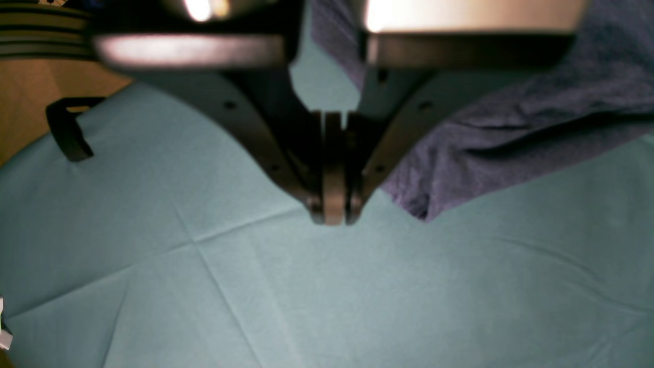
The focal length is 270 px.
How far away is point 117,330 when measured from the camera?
0.361 m

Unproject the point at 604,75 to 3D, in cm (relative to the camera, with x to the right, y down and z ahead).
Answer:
(19.6, -7.7, 19.2)

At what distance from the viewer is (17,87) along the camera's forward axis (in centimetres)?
99.4

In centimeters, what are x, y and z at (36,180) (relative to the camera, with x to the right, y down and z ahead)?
(-33.4, -0.5, 31.1)

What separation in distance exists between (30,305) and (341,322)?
0.435 metres

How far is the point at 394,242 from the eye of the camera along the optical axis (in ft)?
0.910

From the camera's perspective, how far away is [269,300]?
31.8 centimetres

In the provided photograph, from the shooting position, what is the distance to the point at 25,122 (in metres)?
1.029

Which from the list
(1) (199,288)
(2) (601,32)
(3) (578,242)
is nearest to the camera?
(2) (601,32)

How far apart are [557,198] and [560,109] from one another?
0.282ft

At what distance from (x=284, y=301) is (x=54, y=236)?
0.947 ft

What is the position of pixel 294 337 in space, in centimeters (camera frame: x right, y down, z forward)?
(-4.0, 18.1, 32.8)

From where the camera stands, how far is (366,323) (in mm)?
310

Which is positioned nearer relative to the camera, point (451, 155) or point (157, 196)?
point (451, 155)

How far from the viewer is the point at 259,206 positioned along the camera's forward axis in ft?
0.939

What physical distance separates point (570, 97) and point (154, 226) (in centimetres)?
39.8

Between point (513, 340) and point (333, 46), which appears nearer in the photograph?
point (333, 46)

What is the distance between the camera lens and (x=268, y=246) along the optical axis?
29.9 cm

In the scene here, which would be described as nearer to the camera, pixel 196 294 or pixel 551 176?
pixel 551 176

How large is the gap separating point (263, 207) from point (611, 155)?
0.314 m

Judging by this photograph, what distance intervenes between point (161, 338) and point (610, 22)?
0.545 meters

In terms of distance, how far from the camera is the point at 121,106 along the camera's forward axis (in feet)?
0.897

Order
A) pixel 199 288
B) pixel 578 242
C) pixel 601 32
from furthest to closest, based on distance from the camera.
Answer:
pixel 199 288
pixel 578 242
pixel 601 32
